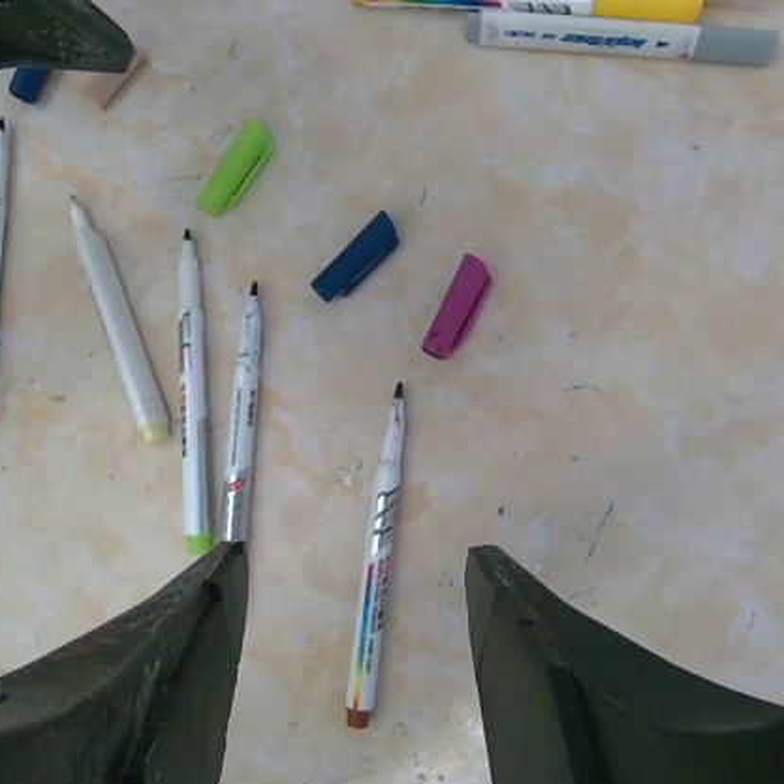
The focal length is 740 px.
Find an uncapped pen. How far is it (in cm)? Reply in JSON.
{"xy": [378, 566], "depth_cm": 28.5}
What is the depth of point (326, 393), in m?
0.301
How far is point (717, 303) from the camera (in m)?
0.290
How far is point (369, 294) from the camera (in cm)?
30.3
